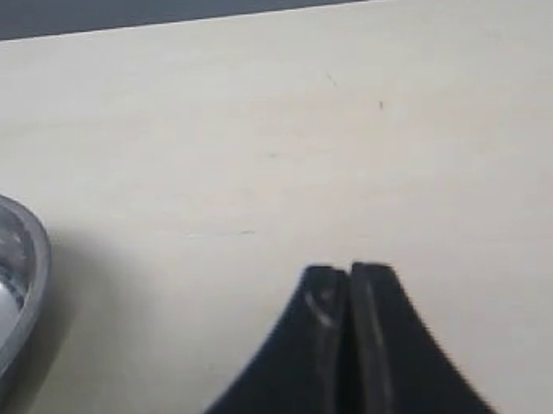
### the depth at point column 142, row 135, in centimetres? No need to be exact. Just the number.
51

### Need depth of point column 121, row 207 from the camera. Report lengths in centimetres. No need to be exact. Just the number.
44

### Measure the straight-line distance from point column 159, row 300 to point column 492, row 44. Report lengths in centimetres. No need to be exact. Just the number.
27

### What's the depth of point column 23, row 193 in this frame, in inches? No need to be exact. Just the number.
19

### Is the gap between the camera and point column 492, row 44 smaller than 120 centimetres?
Yes

